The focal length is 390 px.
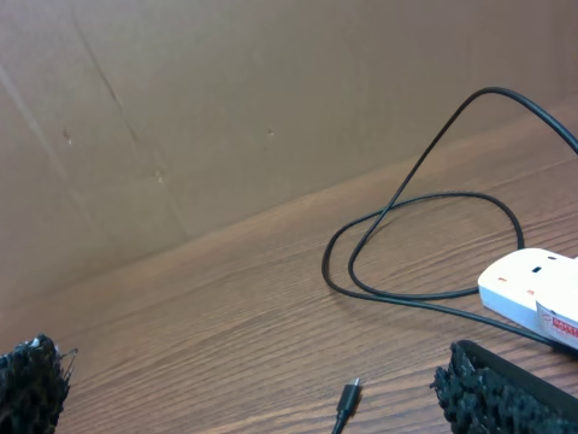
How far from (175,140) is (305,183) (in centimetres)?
21.7

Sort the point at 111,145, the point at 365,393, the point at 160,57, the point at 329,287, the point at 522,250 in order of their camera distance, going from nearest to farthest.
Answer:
the point at 365,393 → the point at 522,250 → the point at 329,287 → the point at 160,57 → the point at 111,145

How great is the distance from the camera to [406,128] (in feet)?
2.014

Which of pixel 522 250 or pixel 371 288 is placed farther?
pixel 371 288

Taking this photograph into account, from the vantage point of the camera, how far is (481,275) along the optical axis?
0.323 metres

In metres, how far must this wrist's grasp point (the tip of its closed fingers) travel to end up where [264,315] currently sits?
0.326

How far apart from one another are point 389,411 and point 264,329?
0.153 metres

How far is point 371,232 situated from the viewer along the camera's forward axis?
47.7 cm

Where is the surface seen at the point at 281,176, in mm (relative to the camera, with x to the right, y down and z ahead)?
(-14, -65, 630)

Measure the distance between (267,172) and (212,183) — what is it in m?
0.091

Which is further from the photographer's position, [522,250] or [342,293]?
[342,293]

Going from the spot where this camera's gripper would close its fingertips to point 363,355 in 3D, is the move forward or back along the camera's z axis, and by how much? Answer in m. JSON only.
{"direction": "forward", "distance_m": 0.229}

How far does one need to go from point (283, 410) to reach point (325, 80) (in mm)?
447

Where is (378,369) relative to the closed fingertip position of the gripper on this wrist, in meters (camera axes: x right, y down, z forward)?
(0.076, 0.083, 0.212)

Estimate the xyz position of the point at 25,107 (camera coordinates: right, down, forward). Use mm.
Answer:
(-396, -165, 556)

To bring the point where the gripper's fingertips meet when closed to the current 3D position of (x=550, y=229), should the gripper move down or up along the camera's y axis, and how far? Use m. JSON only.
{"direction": "up", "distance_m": 0.023}

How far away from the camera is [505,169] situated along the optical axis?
0.497 meters

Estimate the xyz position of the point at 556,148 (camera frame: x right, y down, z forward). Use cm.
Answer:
(32.2, -8.2, 49.3)

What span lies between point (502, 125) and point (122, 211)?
0.610 m

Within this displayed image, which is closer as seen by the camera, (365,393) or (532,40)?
(365,393)

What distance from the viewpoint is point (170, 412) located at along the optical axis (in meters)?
0.338

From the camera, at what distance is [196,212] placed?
643 millimetres

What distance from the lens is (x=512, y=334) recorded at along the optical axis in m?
0.294

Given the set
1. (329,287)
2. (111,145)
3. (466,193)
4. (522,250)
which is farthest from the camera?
(111,145)

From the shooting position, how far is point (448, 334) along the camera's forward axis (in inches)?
12.34

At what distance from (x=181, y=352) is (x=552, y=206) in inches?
15.91

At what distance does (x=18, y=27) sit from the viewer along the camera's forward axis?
51.3 centimetres
